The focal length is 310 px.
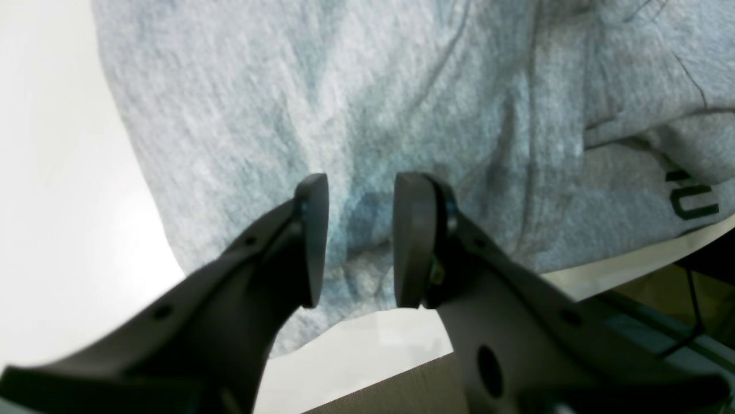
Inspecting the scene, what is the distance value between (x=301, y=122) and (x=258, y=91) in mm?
25

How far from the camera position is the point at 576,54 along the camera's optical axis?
13.5cm

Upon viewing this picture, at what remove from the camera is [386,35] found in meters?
0.135

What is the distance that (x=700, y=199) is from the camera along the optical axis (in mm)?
183

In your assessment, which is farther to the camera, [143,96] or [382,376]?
[382,376]

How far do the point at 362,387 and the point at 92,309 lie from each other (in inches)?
7.15

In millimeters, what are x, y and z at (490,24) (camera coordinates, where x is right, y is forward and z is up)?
(50, 133, 80)

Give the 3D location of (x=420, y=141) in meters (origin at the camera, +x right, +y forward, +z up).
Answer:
(0.022, 0.145, 0.032)

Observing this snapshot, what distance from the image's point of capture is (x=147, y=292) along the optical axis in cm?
19.4

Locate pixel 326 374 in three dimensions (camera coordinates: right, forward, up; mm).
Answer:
(-33, 218, -115)

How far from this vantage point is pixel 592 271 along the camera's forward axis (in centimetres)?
19.5

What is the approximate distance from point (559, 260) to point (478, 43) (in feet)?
0.395

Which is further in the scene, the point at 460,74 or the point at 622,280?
the point at 622,280

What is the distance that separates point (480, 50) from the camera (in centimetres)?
13.6

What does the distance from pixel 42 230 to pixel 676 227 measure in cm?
36.9

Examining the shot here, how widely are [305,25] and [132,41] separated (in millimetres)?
87

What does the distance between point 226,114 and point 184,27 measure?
4.4 cm

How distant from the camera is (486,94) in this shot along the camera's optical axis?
0.465ft

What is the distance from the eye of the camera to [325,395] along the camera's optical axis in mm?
220

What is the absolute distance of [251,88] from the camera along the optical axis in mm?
147

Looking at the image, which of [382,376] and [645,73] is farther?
[382,376]
